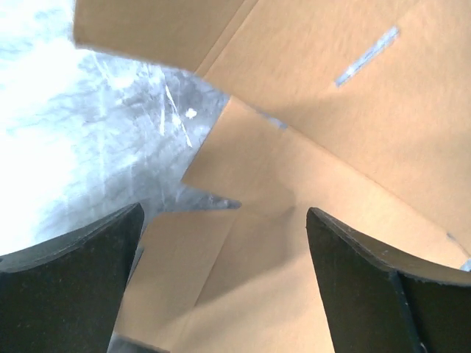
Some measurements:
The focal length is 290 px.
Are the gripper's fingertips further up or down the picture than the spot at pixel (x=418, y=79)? In the picture, the gripper's fingertips appear further down.
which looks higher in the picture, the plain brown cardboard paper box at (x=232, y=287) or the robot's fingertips In the picture, the robot's fingertips appear higher than the plain brown cardboard paper box at (x=232, y=287).
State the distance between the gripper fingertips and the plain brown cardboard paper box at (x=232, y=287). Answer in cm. 5.6 cm away.
